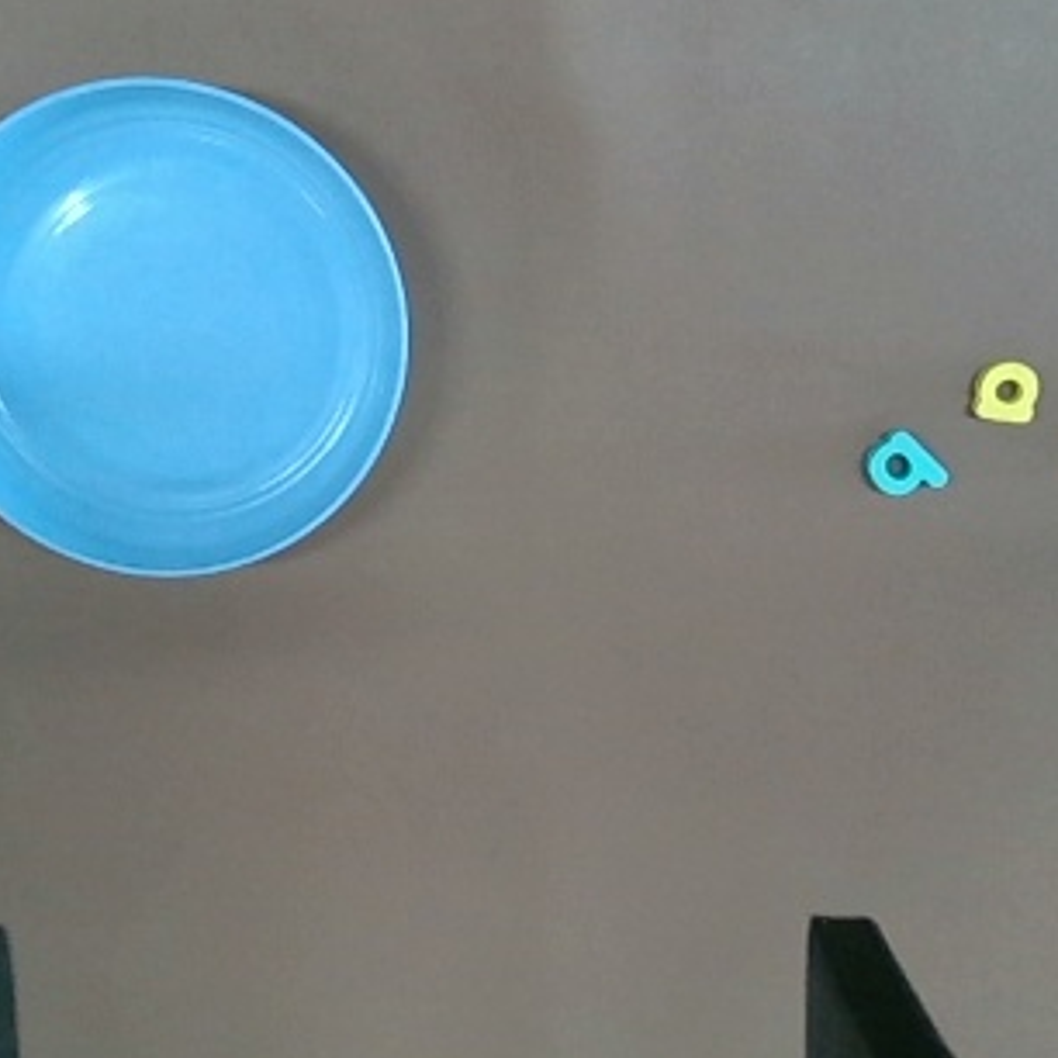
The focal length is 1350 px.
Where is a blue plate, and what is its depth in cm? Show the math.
Location: (153, 323)
Edge pixels: (155, 81), (155, 575)
Size in the image = 575 - 81 = 494 px
Physical size ≈ 19.8 cm
Distance from the camera = focal length × physical size / size in the image = 1350 × 19.8 / 494 = 54.1 cm
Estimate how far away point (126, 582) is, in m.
0.575
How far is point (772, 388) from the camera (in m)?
0.561
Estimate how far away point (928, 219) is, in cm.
54.6
